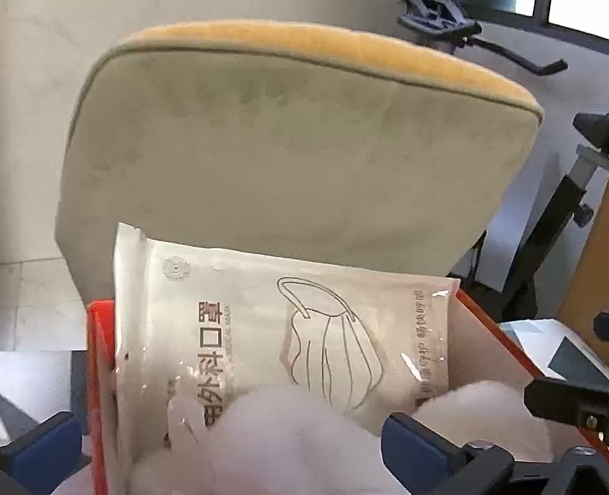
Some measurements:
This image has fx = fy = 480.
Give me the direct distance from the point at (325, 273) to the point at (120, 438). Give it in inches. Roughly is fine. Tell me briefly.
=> approx 7 inches
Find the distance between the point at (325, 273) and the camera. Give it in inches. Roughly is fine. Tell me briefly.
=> The point at (325, 273) sits about 13 inches away.
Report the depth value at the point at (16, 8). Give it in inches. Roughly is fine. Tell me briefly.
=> That's 39 inches.
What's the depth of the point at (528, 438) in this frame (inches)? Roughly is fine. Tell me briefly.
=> The point at (528, 438) sits about 9 inches away.
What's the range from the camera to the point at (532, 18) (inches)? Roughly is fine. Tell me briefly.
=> Roughly 48 inches.
